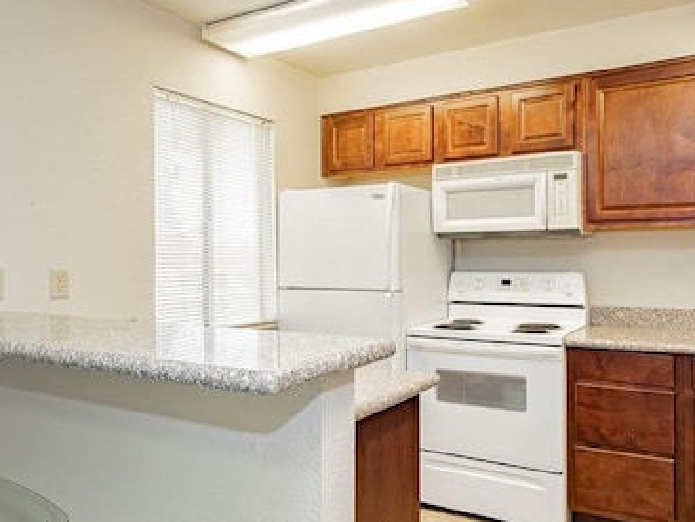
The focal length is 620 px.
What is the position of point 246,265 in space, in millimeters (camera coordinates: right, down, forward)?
(-582, 30, 3546)

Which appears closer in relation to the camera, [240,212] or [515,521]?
[515,521]

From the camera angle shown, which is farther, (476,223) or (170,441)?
(476,223)

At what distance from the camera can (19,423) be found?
1.75 meters

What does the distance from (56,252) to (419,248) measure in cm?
183

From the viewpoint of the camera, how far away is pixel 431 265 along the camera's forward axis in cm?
354

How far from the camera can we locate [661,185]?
2.93 m

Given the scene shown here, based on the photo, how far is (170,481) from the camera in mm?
1417

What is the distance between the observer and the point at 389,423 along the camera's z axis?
1.57 m

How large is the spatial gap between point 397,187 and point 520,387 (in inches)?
46.1

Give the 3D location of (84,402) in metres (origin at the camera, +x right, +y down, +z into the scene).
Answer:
(-0.68, 0.37, 1.58)

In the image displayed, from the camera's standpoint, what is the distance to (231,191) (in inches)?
136

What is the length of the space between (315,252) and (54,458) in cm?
202

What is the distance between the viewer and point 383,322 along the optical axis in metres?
3.20

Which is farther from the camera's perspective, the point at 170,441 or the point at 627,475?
the point at 627,475

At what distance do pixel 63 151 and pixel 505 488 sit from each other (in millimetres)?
2489

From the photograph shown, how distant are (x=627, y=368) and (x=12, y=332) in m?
2.43

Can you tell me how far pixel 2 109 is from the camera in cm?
230

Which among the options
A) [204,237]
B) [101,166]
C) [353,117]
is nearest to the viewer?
[101,166]

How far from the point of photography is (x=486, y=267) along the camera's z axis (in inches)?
146

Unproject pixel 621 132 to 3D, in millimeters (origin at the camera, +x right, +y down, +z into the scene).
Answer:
(1314, -614, 3036)

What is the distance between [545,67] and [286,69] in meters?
1.50

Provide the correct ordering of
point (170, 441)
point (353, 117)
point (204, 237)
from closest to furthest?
point (170, 441) → point (204, 237) → point (353, 117)
